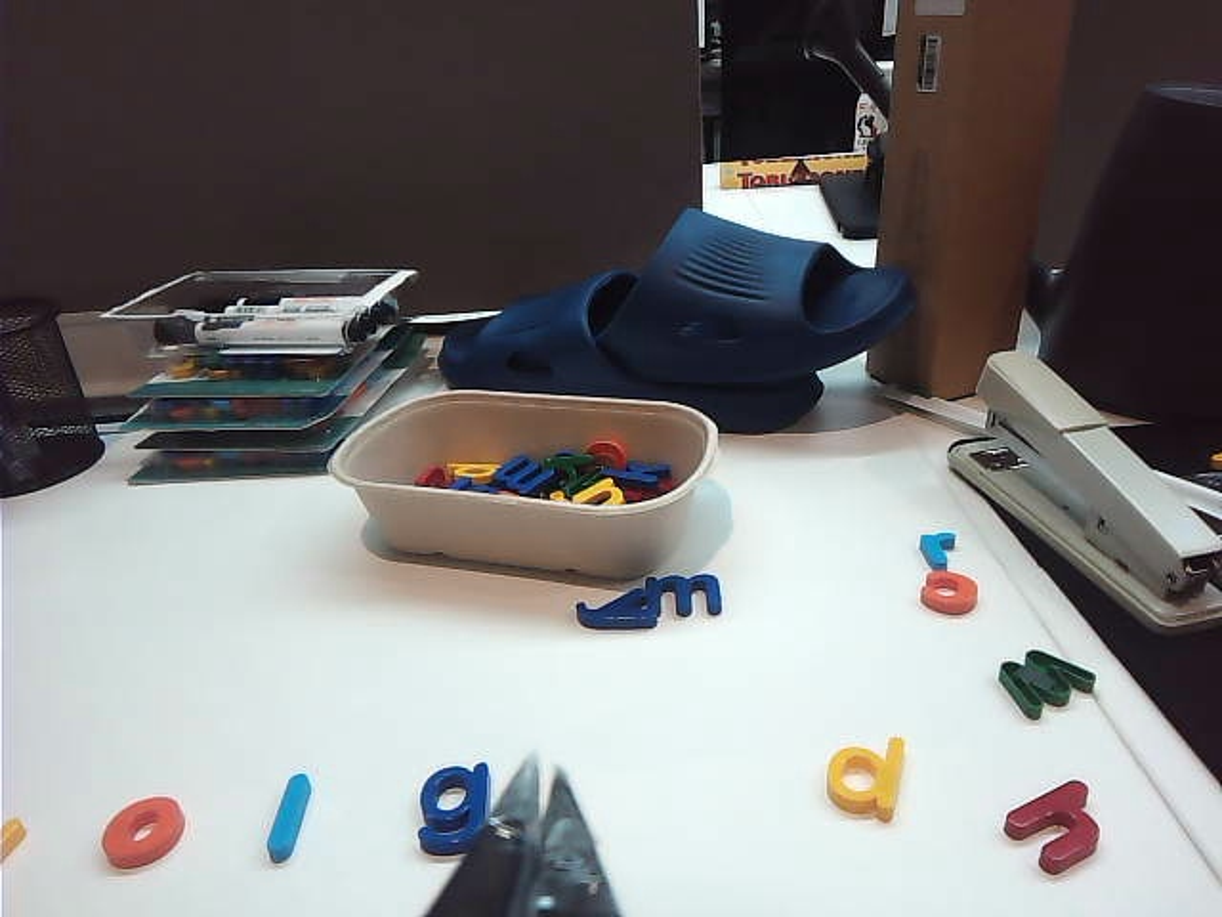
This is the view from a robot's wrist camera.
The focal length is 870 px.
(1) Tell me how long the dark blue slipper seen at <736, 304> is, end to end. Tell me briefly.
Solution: The maximum extent of the dark blue slipper seen at <736, 304> is roughly 13.9 centimetres.
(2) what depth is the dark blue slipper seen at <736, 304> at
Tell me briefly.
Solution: Looking through the camera, the dark blue slipper seen at <736, 304> is about 50.0 centimetres away.
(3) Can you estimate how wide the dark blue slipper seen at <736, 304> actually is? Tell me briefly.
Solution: The dark blue slipper seen at <736, 304> has a width of 9.6 centimetres.
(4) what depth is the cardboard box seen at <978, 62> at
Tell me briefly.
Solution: Measured from the camera, the cardboard box seen at <978, 62> is 46.1 centimetres away.
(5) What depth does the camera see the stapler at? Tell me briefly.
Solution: Relative to the camera, the stapler sits at a depth of 40.6 centimetres.
